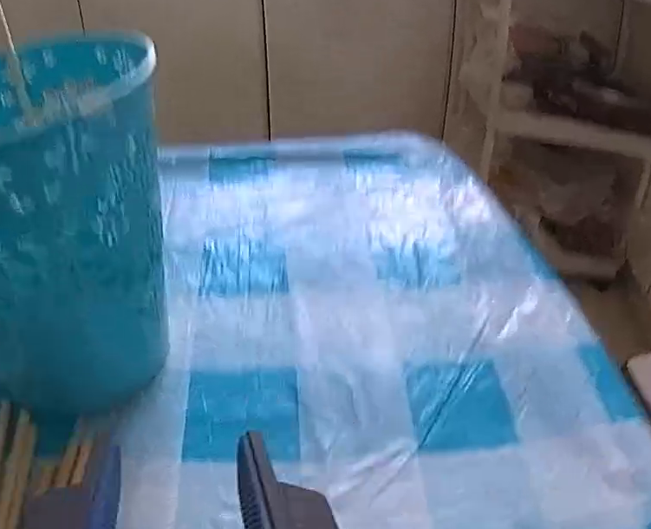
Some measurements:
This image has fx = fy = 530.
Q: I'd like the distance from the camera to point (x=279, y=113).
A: 108.2cm
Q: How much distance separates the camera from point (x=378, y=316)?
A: 30.8cm
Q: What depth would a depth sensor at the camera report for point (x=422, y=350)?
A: 29.0cm
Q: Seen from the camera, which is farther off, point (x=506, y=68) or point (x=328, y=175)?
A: point (x=506, y=68)
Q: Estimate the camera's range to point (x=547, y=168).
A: 95.5cm
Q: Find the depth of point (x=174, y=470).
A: 22.1cm
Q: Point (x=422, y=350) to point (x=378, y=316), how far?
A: 3.4cm
